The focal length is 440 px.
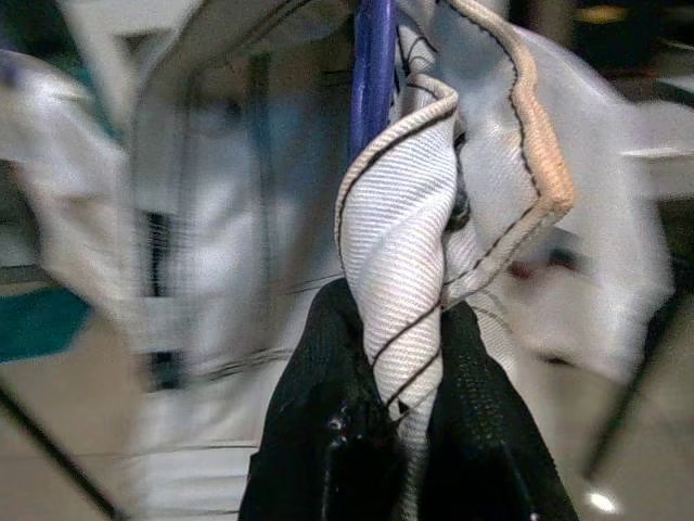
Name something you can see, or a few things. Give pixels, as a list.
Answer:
- blue hanger bar [371,65]

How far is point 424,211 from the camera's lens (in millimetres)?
66

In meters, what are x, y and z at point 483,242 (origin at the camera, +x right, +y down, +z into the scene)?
(0.022, -0.002, 0.070)

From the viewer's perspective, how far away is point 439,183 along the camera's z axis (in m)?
0.068

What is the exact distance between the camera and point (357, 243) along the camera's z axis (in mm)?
69

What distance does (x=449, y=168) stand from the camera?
0.228 feet

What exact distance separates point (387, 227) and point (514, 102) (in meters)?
0.032

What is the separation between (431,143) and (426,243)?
1.7 centimetres

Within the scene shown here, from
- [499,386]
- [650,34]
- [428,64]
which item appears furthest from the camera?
[650,34]

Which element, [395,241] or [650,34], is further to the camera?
[650,34]

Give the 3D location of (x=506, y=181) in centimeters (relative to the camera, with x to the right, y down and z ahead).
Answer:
(2.5, -1.2, 6.8)

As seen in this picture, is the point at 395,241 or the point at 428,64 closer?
the point at 395,241

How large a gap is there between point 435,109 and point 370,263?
0.092 feet

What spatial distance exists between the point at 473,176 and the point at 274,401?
0.047m

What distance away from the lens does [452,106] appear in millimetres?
74

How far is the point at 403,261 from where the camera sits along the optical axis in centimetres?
6.3

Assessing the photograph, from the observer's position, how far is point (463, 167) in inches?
2.92

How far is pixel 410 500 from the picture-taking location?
0.203ft
